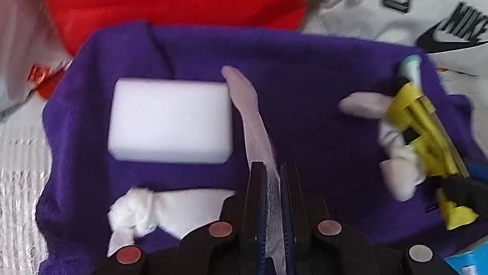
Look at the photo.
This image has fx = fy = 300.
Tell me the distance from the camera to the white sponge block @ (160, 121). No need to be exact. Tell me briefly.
Estimated at 7 inches.

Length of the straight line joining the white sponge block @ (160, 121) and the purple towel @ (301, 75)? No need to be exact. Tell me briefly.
Around 5 inches.

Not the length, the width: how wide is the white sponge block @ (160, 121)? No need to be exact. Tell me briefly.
roughly 2 inches

